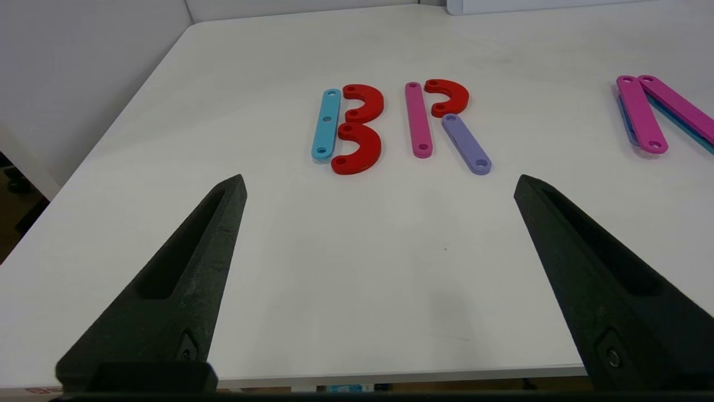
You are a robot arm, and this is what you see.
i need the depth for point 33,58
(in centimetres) approximately 34.4 cm
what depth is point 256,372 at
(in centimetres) approximately 21.2 cm
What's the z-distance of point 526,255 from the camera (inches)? approximately 9.9 in
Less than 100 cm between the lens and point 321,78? yes
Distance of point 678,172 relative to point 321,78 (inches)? approximately 14.6 in
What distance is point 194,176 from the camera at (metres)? approximately 0.340 m
